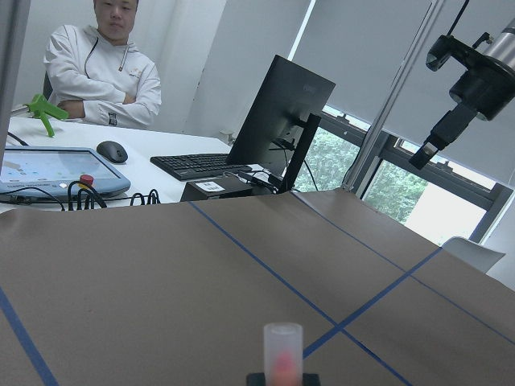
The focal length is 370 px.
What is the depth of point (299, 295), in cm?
64.1
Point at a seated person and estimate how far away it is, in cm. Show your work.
Position in the image: (100, 72)
Endpoints: (50, 82), (147, 57)
Span in pixels = sqrt((147 - 50)^2 + (82 - 57)^2) = 100 px
Real span: about 45.1 cm
Distance = focal length * real span / span in pixels = 370 * 45.1 / 100 = 166.9 cm
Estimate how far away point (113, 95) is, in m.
1.608
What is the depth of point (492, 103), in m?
0.518
